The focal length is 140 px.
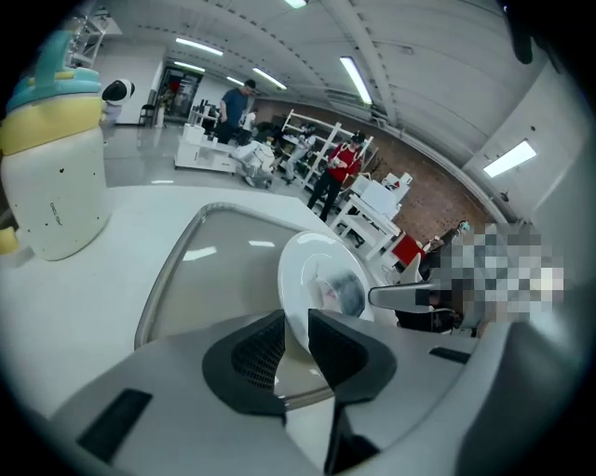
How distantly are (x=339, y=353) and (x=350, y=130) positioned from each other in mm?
4137

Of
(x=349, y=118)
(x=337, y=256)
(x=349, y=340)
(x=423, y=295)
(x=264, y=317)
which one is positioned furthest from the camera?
(x=349, y=118)

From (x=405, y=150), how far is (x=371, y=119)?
3.621ft

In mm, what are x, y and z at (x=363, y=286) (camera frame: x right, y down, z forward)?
(89, 63, 176)

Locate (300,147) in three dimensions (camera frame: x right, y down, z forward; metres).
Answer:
(0.052, -2.032, 2.726)

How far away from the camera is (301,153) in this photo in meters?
2.795

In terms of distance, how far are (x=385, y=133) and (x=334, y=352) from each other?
4151mm

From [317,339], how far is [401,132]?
160.92 inches

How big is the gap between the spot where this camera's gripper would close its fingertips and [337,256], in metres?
0.097

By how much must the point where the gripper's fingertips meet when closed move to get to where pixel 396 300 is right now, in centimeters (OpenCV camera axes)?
(11.3, 2.1, 3.5)

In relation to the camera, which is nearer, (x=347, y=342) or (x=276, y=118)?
(x=347, y=342)

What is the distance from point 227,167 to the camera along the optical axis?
1.922m

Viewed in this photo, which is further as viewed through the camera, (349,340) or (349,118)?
(349,118)

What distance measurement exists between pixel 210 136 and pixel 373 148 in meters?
3.430

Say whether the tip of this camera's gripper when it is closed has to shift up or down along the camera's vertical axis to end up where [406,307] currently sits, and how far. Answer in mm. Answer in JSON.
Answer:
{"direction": "down", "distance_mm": 26}

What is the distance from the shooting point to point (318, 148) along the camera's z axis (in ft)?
10.015

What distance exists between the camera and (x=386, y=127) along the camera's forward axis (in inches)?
96.81

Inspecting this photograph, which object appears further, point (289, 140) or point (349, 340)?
point (289, 140)

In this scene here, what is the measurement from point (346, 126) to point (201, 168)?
3372 millimetres

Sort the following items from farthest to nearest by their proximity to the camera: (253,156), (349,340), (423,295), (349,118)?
(349,118) > (253,156) > (423,295) > (349,340)

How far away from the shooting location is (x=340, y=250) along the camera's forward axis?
19.1 centimetres

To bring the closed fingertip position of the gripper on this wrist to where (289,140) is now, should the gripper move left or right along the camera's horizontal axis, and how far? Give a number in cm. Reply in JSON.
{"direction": "left", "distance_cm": 21.6}

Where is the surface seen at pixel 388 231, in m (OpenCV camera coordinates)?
(0.957, -0.092, 1.334)

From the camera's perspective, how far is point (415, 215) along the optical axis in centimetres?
277.8

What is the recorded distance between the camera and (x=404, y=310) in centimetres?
13.5

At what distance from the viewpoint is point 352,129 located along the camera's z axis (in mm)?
2812

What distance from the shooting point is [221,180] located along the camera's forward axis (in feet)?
5.451
